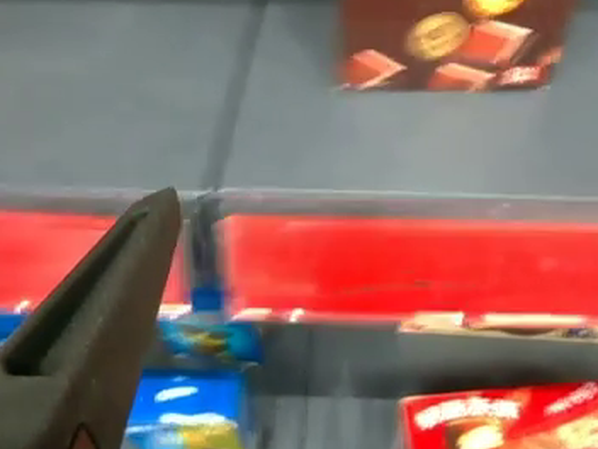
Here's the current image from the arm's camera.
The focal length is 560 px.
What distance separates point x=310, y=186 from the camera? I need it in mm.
about 209 mm
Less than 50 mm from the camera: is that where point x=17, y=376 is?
nope
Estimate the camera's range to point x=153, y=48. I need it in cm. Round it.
about 27 cm
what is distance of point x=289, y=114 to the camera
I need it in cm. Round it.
about 24 cm
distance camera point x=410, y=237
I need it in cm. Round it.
about 20 cm
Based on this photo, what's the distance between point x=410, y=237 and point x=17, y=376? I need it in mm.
about 142 mm
